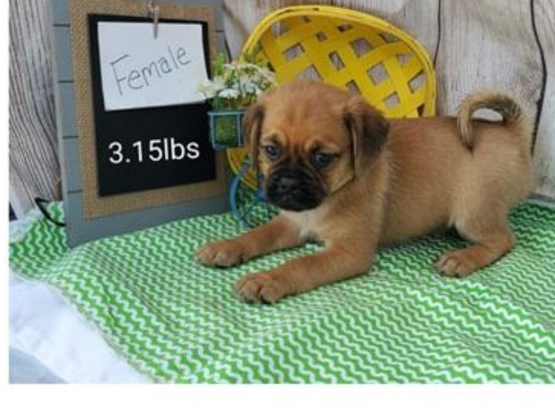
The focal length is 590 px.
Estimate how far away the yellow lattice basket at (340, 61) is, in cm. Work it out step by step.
Edges: (250, 31), (438, 89)
Physical size ≈ 24.6 cm
Size in the image = √((438 - 250)² + (89 - 31)²) = 197 px
Distance from the camera = focal length · physical size / size in the image = 590 · 24.6 / 197 = 73.7 cm
